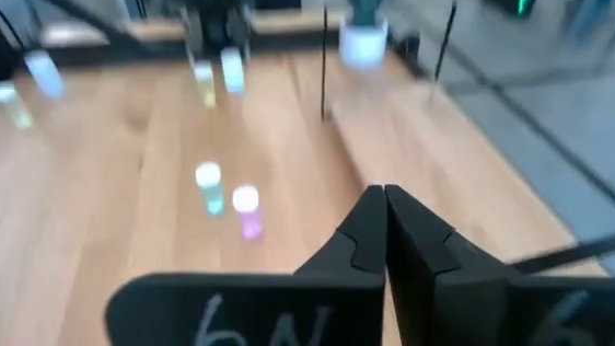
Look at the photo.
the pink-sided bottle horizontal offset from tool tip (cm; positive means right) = -11.6
